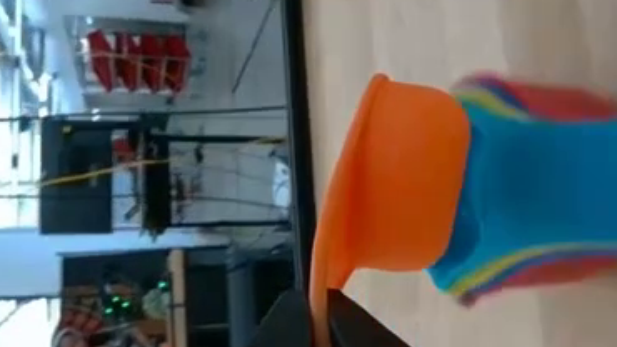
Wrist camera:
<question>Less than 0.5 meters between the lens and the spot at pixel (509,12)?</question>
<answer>Yes</answer>
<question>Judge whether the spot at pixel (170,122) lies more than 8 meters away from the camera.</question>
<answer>No</answer>
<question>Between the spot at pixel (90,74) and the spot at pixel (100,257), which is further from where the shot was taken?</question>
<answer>The spot at pixel (90,74), I'd say.</answer>
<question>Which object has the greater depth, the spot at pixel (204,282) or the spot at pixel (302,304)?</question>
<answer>Farther: the spot at pixel (204,282)</answer>
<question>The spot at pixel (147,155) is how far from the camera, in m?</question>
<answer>2.86 meters, roughly.</answer>
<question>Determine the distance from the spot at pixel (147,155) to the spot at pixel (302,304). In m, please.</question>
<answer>About 2.90 meters.</answer>
